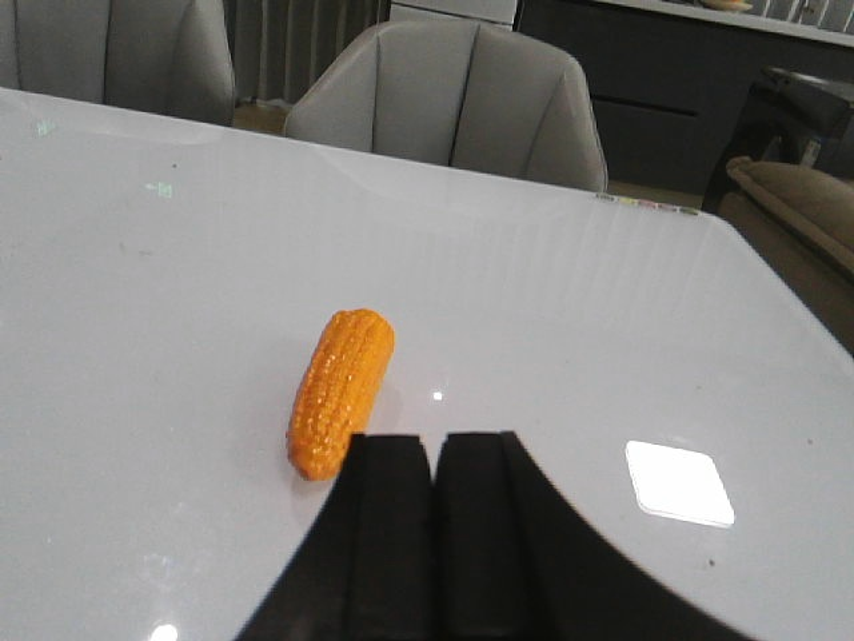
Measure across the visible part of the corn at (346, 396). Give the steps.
Physical size: about 4.1 cm
Opposite edges: (302, 380), (371, 406)
Size in pixels = sqrt((371 - 302)^2 + (406 - 380)^2) = 74 px
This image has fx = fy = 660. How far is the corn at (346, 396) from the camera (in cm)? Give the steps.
Distance = focal length * physical size / size in pixels = 660 * 4.1 / 74 = 36.6 cm
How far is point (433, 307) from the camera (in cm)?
53.8
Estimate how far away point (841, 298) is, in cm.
118.0
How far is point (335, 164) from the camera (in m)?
0.82
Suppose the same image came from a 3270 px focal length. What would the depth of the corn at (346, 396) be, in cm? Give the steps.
Distance = focal length * physical size / size in pixels = 3270 * 4.1 / 74 = 181.2 cm
